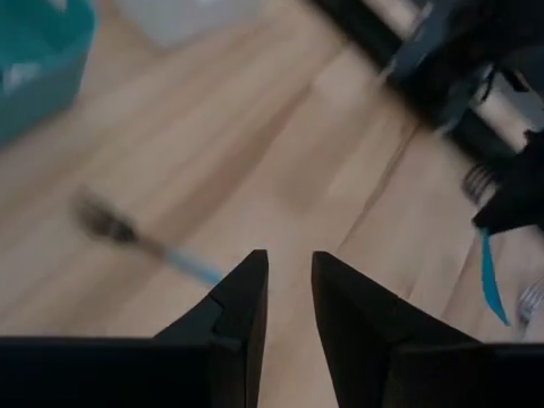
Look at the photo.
<question>Is the white bin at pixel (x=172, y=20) on the gripper's right or left side?</question>
<answer>left</answer>
<question>What advance is still needed to bring the fingertips level with the white bin?</question>
<answer>283 millimeters</answer>
